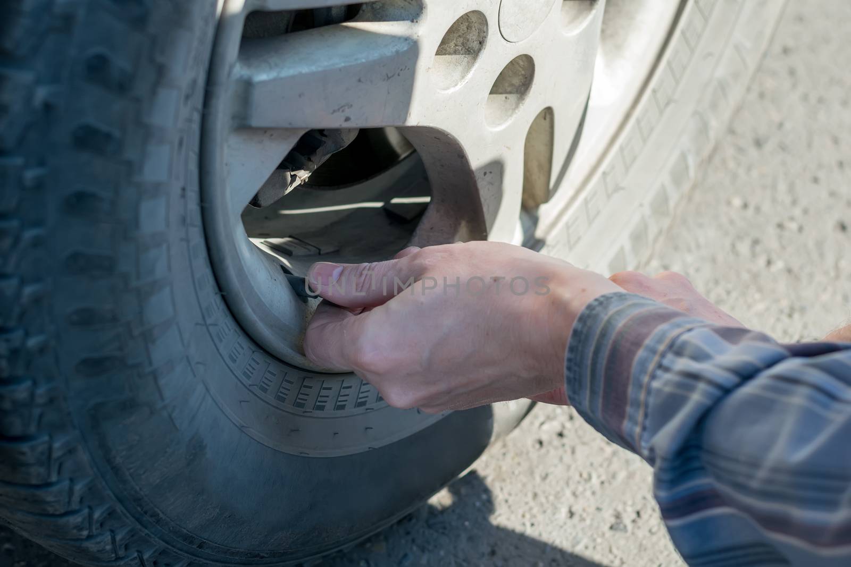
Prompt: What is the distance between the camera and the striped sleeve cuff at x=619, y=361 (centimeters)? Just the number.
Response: 75.0

